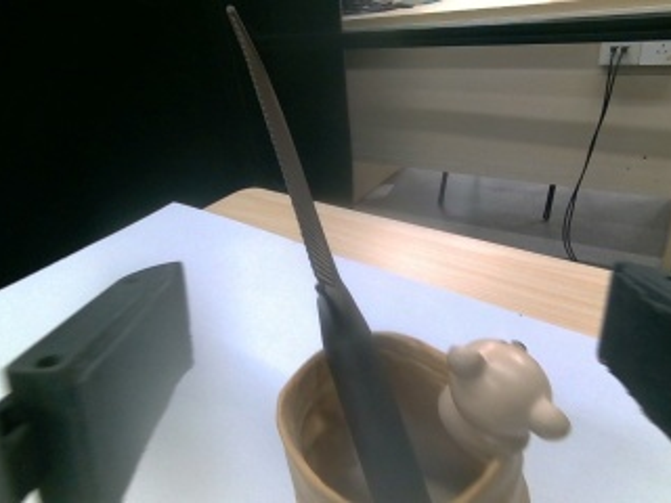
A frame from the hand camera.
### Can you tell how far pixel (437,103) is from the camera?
56.5 inches

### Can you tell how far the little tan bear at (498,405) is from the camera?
4.6 inches

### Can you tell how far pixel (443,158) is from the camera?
60.0 inches

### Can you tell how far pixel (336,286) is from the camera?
6.3 inches

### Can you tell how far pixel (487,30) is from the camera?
35.0 inches

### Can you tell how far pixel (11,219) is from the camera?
42.2 inches

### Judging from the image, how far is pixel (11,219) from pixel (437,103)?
47.1 inches

